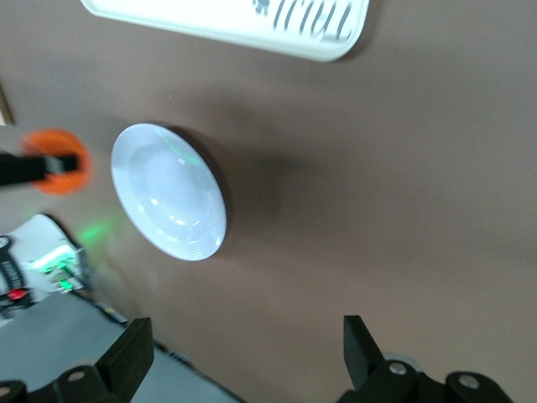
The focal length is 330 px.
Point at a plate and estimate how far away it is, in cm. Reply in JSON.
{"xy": [169, 192], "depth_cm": 51.0}
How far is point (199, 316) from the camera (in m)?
0.65
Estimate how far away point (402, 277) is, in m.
0.38
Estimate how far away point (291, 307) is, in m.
0.50
